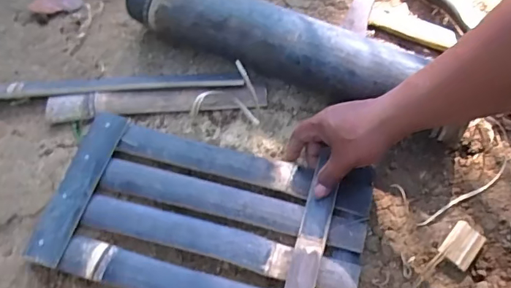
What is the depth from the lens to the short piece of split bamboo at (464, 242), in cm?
53.9
